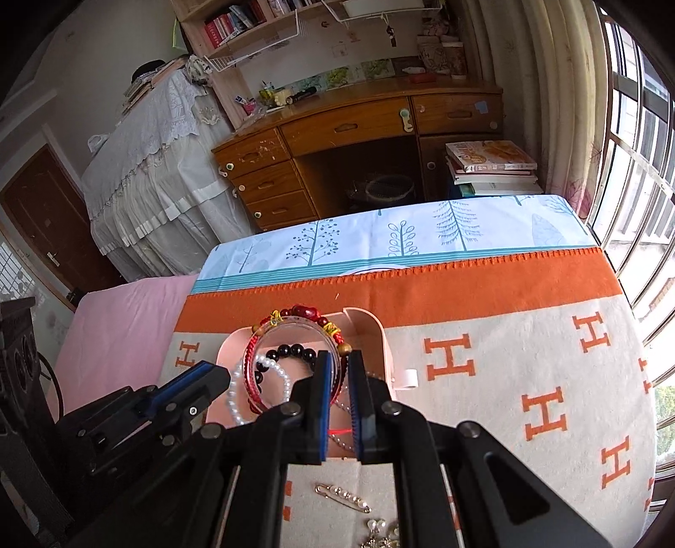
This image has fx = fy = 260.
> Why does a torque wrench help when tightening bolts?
It lets you tighten a bolt to a set torque, so it ends up neither too loose nor too tight.
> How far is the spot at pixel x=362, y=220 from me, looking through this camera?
0.382 meters
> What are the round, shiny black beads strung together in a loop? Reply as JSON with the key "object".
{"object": "bracelet"}
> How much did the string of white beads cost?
The photo doesn't show what the white beads cost, so I can't tell.
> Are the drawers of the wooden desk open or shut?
They are shut.
